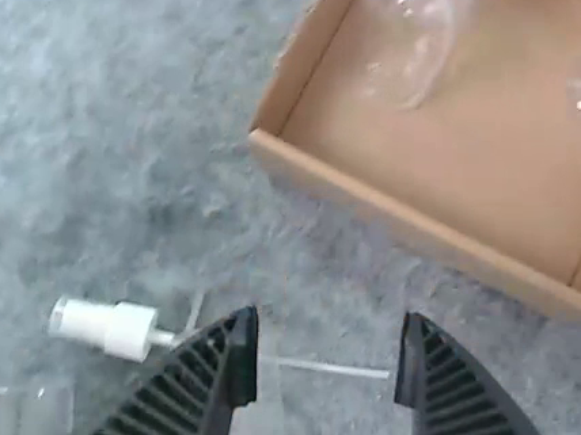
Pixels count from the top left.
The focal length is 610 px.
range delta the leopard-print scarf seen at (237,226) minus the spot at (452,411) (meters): Can't see any leopard-print scarf.
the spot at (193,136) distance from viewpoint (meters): 0.371
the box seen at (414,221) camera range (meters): 0.305
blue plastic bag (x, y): Not in this picture.
